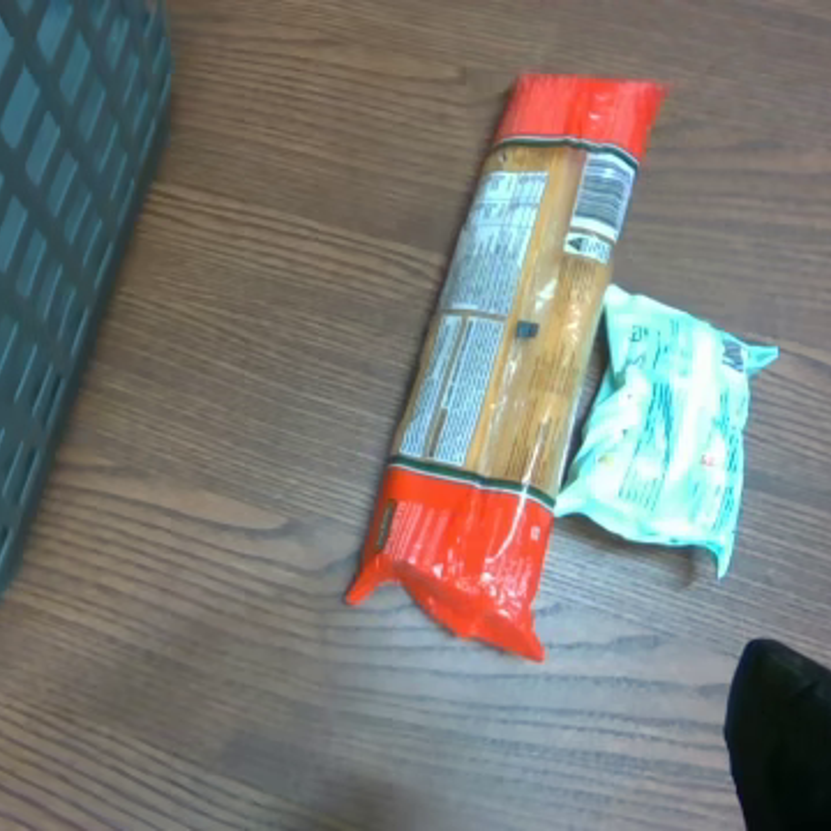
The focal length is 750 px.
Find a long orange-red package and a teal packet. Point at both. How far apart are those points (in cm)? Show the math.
Long orange-red package: pixel (465, 508), depth ~ 32.9 cm
Teal packet: pixel (654, 483), depth ~ 33.4 cm
Gap across the image ~ 8.6 cm
Depth gap = 33.4 - 32.9 = 0.5 cm
Total distance = sqrt(gap across the image**2 + depth gap**2) = sqrt(8.6**2 + 0.5**2) = 8.6 cm
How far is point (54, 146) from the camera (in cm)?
28.4
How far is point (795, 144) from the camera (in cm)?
41.2
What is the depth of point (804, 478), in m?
0.36
